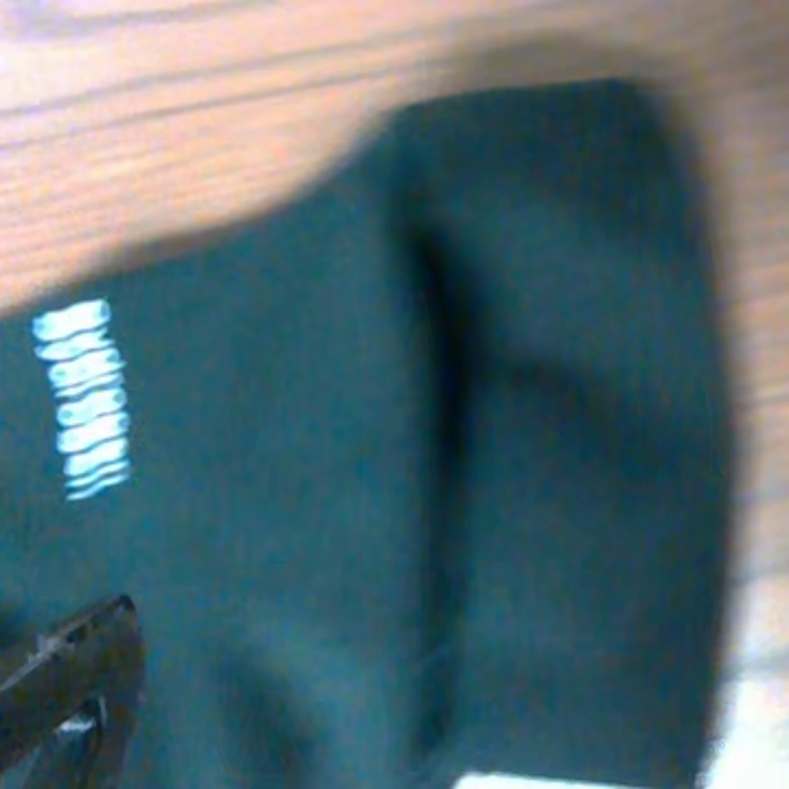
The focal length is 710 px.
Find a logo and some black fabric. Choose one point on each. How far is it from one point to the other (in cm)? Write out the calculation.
Logo: pixel (79, 353), depth: about 26.7 cm
Black fabric: pixel (410, 522), depth: about 22.3 cm
Offset in the image plane: about 14.1 cm
Depth offset = 26.7 - 22.3 = 4.4 cm
Total distance = sqrt(offset in the image plane^2 + depth offset^2) = sqrt(14.1^2 + 4.4^2) = 14.8 cm
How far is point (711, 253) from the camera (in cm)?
18.7
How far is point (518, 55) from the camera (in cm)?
19.9
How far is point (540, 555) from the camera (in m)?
0.21
